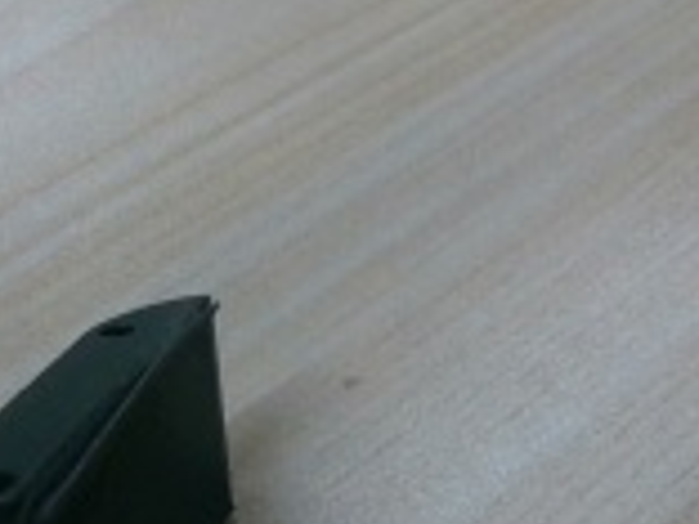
Relative to the camera, pixel 580,369 sits at a depth of 11 cm.
The camera sees pixel 468,481 at a depth of 11 cm.
Of pixel 396,127 and pixel 580,373, the one in front from the camera's view is pixel 580,373.
The distance between the lens and pixel 208,517 is 10 cm.
The depth of pixel 145,118 is 14 cm.
Looking through the camera, pixel 100,315 is about 13 cm away.
